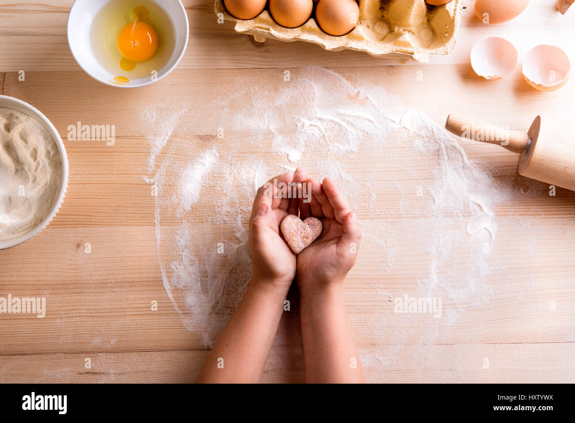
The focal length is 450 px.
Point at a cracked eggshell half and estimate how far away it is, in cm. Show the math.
Position in the image: (493, 57)
Edges: (471, 58), (517, 57)
Apparent size = √((517 - 471)² + (58 - 57)²) = 46 px
Actual size ≈ 4.4 cm
Distance from the camera = focal length · actual size / apparent size = 450 · 4.4 / 46 = 43.0 cm
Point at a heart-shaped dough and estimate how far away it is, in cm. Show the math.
Position in the image: (300, 231)
Edges: (281, 233), (322, 227)
Apparent size = √((322 - 281)² + (233 - 227)²) = 41 px
Actual size ≈ 3.7 cm
Distance from the camera = focal length · actual size / apparent size = 450 · 3.7 / 41 = 40.6 cm
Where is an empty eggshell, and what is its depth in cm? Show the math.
Position in the image: (546, 68)
Edges: (523, 61), (569, 74)
Apparent size = √((569 - 523)² + (74 - 61)²) = 48 px
Actual size ≈ 4.5 cm
Distance from the camera = focal length · actual size / apparent size = 450 · 4.5 / 48 = 42.2 cm
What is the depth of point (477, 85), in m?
0.428
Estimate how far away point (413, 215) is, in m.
0.425
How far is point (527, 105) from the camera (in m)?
0.428
